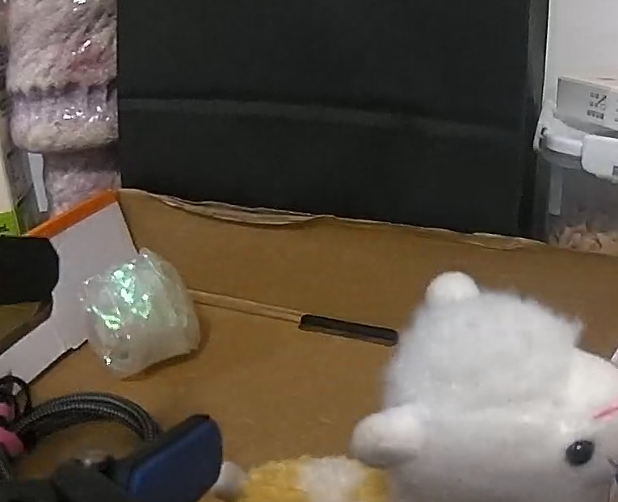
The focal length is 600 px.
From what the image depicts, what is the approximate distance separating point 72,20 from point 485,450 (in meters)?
0.364

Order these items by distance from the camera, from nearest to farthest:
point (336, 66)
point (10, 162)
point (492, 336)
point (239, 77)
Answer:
point (492, 336)
point (336, 66)
point (239, 77)
point (10, 162)

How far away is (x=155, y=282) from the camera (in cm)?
30.7

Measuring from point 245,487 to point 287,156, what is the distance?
19.6 cm

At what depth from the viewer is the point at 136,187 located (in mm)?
380

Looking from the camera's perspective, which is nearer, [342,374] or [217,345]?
[342,374]

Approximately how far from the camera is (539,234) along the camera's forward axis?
28.7 centimetres

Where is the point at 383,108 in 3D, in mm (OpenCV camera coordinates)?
(35, -70, 289)

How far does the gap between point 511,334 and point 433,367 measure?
0.016 metres

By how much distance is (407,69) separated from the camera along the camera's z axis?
0.275 m

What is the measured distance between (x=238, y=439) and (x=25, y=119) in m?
0.269

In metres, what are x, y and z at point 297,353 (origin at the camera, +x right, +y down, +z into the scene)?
(-0.007, 0.055, 0.322)

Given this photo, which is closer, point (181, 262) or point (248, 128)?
point (248, 128)

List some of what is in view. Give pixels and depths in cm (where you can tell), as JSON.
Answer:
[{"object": "wad", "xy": [140, 311], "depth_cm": 29.9}, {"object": "cable", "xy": [87, 412]}, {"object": "box", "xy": [289, 384], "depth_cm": 29.9}]

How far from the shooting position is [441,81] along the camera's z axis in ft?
0.882

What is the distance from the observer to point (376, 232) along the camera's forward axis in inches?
12.01

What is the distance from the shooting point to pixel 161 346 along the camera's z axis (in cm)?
31.1

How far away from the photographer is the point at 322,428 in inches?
10.59
